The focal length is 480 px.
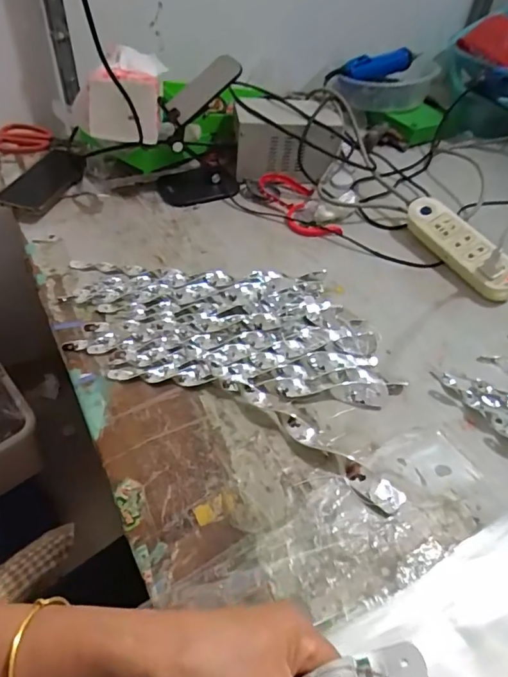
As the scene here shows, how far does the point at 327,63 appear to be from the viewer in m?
1.002

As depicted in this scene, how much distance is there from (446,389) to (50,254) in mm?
529

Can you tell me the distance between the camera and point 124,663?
0.235 meters

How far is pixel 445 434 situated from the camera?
1.648ft

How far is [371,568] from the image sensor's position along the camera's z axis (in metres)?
0.404

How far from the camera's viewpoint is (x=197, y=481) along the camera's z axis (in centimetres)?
45.2

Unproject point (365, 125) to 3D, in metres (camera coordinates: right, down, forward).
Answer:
(0.207, -0.397, 0.897)

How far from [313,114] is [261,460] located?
21.04 inches

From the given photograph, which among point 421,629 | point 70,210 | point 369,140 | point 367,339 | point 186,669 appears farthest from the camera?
point 369,140

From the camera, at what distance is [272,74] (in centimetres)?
96.1

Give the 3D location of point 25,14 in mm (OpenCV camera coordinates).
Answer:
(-324, -461, 685)

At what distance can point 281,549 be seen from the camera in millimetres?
411

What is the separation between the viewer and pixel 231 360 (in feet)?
1.744

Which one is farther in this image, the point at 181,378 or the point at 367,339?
the point at 367,339

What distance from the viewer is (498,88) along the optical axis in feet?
2.767

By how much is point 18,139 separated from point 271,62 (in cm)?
48.9

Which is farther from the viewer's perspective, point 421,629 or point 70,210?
point 70,210

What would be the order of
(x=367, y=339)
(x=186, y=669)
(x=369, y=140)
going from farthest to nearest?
(x=369, y=140) → (x=367, y=339) → (x=186, y=669)

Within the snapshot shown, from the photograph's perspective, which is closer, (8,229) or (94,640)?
(94,640)

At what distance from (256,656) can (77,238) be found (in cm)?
57.9

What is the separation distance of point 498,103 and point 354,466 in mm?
771

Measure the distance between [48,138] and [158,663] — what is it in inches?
31.18

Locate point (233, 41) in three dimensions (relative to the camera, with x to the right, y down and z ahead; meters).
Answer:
(-0.037, -0.521, 0.845)
